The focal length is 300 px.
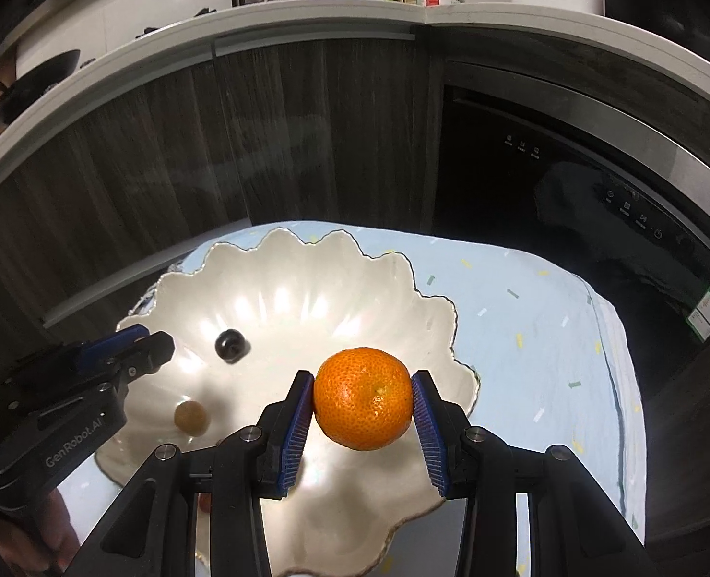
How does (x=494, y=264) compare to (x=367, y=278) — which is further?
(x=494, y=264)

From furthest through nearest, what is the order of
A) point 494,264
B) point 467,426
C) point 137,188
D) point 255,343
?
point 137,188 → point 494,264 → point 255,343 → point 467,426

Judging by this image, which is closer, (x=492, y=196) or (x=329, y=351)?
(x=329, y=351)

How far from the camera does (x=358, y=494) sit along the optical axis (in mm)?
160

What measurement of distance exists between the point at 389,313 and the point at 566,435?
189mm

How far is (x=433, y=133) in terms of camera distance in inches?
21.24

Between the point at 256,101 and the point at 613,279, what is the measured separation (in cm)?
59.7

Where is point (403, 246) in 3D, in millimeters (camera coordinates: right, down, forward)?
(59, -51, 355)

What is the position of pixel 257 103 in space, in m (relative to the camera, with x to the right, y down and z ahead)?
(-0.158, -0.299, 0.393)

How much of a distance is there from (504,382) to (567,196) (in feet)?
0.964

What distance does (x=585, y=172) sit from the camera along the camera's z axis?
0.280 metres

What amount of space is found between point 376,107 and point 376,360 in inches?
20.53

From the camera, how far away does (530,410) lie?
0.653 ft

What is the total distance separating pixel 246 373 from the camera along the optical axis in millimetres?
239

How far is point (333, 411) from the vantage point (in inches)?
4.03

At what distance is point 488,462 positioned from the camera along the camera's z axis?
6.0cm

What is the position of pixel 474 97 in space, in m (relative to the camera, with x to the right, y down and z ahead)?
(0.203, -0.333, 0.403)

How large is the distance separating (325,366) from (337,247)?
167 mm

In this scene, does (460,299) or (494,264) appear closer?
(460,299)

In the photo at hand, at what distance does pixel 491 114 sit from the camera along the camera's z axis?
1.272 ft

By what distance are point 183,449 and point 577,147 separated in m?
0.543

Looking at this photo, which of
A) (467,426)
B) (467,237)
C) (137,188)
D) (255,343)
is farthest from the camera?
(467,237)

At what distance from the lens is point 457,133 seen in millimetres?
479
